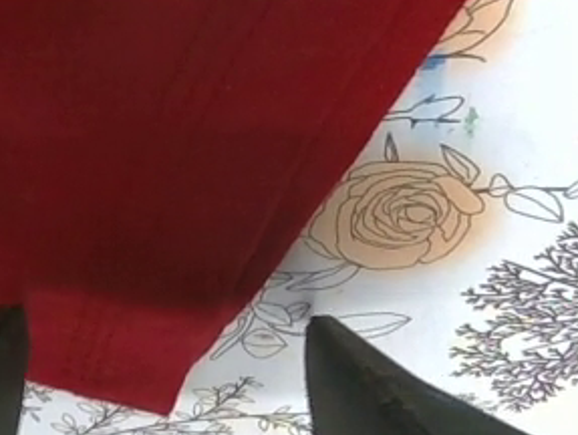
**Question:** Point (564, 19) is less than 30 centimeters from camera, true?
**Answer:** Yep.

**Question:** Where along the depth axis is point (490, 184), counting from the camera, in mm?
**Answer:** 135

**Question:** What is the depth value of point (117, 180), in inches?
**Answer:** 4.7

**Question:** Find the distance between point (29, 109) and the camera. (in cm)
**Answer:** 10.7

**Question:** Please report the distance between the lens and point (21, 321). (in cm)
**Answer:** 13.9

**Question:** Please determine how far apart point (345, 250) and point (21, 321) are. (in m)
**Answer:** 0.060

